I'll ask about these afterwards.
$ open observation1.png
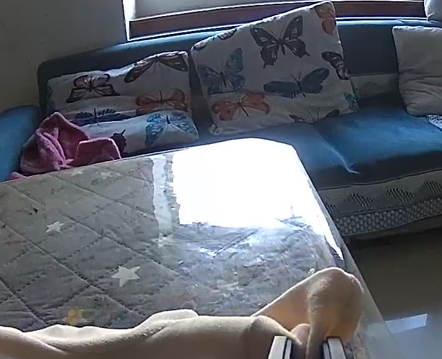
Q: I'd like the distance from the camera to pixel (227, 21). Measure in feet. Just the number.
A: 7
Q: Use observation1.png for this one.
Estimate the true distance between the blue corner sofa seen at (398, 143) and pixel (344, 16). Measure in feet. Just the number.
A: 3
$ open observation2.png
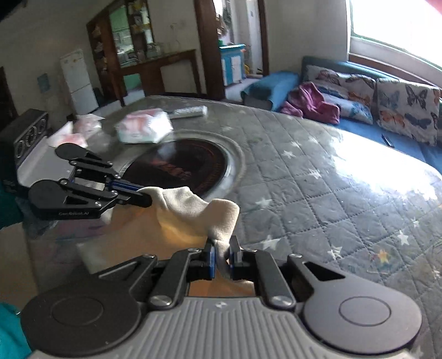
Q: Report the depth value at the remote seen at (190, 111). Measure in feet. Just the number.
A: 2
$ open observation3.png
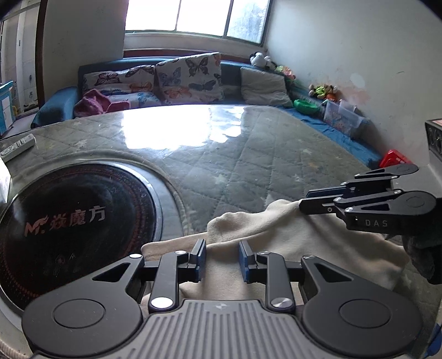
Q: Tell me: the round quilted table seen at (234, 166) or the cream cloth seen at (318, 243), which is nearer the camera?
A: cream cloth
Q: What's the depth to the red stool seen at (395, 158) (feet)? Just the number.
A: 4
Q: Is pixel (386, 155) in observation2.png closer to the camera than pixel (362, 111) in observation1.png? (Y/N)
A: Y
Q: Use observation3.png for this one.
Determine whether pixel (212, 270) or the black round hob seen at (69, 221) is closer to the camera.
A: pixel (212, 270)
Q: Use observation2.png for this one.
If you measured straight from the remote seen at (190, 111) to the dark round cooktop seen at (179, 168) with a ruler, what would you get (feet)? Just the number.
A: 1
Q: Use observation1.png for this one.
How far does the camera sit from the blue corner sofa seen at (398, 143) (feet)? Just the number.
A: 5
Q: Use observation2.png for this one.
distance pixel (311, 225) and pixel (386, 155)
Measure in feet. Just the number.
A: 1
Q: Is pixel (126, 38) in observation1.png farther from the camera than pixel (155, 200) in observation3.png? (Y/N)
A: Y
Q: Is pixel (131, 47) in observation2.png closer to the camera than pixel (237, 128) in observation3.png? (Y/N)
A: N
